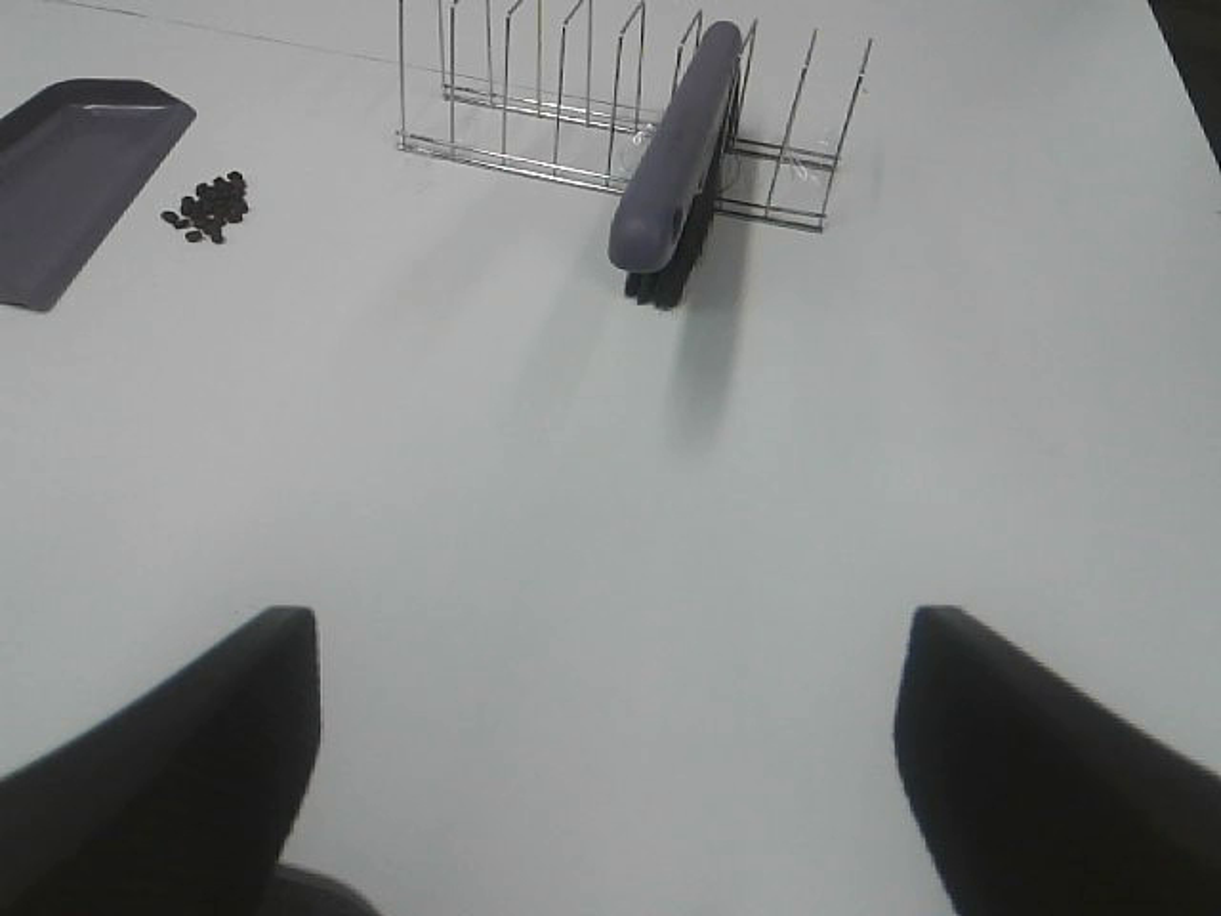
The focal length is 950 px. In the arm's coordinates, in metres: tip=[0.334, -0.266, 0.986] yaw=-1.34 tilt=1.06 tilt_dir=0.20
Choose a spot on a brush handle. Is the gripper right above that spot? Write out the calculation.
Brush handle: pixel (645, 228)
Going straight down, the gripper lands: below the image
Gap right in the image ≈ 0.029 m
Gap up in the image ≈ 0.260 m
Image right, in the arm's axes = (cos(yaw), sin(yaw)) = (cos(-1.34), sin(-1.34)) = (0.229, -0.973)
Image up, in the arm's axes = (-sin(yaw), cos(yaw)) = (0.973, 0.229)
Move = gap right * image right + gap up * image up = 0.029 * (0.229, -0.973) + 0.260 * (0.973, 0.229) = (0.260, 0.031) m
Goal = tip + move = (0.334, -0.266) + (0.260, 0.031) = (0.594, -0.235) m
Length of the move = sqrt(0.260^2 + 0.031^2) = 0.262 m
Lined up (within 0.02 m)? 0.262 >= 0.02, so no
